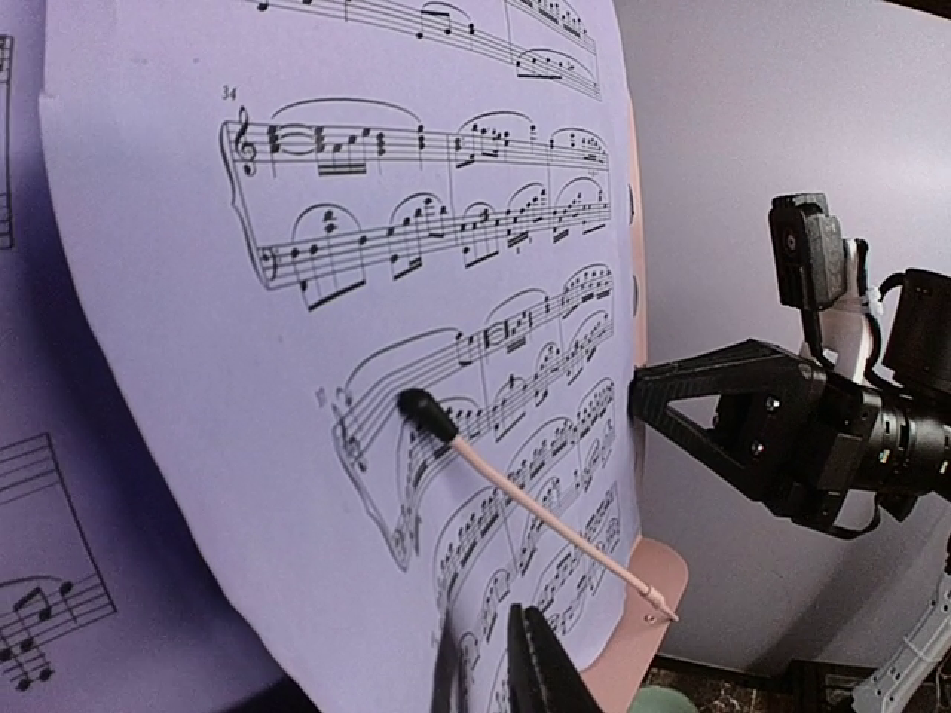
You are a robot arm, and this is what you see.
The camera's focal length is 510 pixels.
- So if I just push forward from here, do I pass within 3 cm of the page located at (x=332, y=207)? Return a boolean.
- false
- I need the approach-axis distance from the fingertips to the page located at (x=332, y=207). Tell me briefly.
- 2.1 cm from the fingertips.
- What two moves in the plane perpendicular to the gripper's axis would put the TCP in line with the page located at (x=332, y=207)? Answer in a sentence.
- Go 2.4 cm to the left and 7.7 cm up.
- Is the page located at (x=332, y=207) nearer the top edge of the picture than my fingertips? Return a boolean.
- True.
